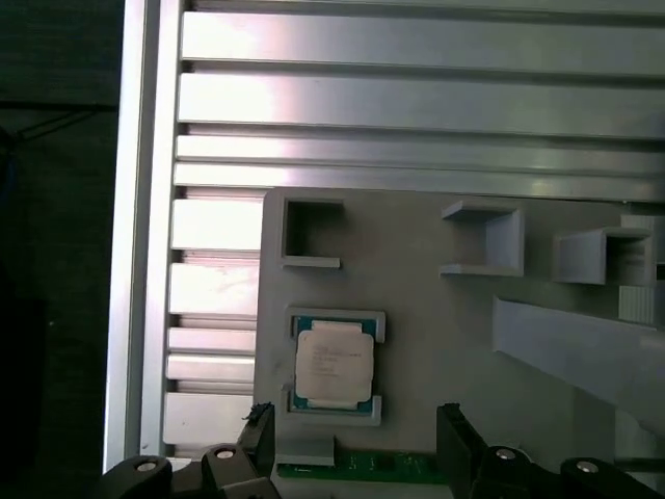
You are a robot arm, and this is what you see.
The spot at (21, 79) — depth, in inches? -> 44.0 in.
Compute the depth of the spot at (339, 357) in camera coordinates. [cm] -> 23.1 cm.
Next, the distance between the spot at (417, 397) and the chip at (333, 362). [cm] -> 5.8 cm.
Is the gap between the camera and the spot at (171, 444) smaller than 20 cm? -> No.
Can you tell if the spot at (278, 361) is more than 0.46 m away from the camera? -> No.
